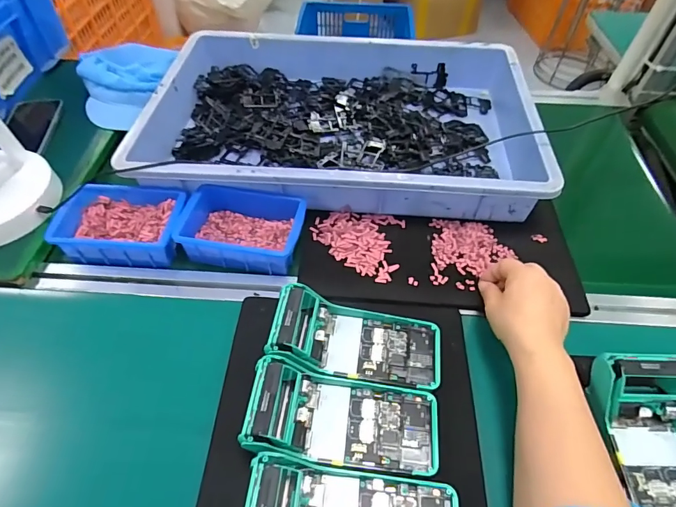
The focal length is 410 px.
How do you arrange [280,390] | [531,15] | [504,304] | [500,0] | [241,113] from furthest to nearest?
[500,0], [531,15], [241,113], [504,304], [280,390]

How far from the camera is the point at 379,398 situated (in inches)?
15.50

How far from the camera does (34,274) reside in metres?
0.49

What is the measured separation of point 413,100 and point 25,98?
0.65 m

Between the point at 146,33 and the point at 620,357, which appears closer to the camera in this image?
the point at 620,357

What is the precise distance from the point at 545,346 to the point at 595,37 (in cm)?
78.8

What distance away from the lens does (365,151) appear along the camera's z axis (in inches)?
23.86

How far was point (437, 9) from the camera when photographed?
6.324ft

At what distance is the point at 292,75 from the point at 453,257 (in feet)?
1.49

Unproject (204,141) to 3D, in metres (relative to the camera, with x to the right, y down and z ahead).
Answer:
(-0.204, -0.171, 0.620)

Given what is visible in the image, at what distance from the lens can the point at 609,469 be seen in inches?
12.77

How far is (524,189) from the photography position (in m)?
0.48

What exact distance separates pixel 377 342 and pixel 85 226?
396 mm

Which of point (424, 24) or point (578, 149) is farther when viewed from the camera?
point (424, 24)

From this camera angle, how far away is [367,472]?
35.1cm

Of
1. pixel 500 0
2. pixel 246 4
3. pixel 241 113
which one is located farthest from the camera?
pixel 500 0

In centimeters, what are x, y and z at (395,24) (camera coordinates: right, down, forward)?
(22.9, -90.8, 161.2)

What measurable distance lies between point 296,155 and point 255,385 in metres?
0.35

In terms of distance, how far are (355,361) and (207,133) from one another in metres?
0.42

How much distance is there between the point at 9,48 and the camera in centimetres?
63.5

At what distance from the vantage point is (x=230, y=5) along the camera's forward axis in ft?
4.07

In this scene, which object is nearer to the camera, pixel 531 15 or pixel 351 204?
pixel 351 204

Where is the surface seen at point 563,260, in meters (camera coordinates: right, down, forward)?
(0.284, 0.009, 0.512)
